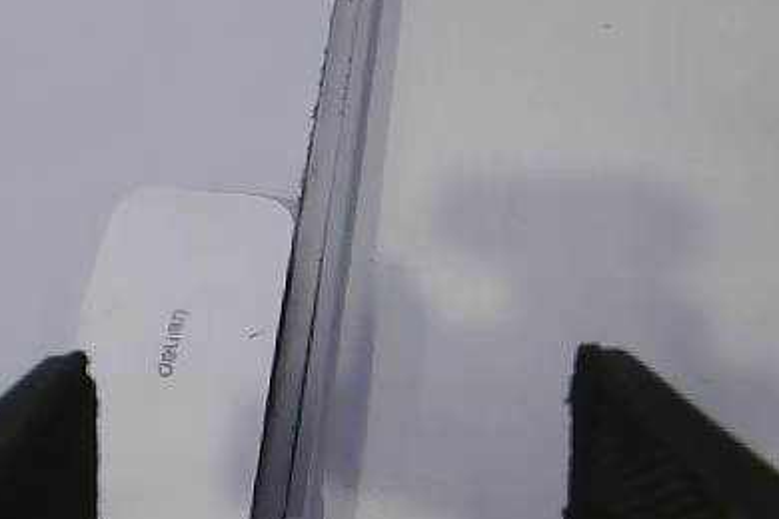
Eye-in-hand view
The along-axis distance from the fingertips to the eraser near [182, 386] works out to 140 mm.
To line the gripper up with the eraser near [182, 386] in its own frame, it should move 41 mm left and 92 mm down.
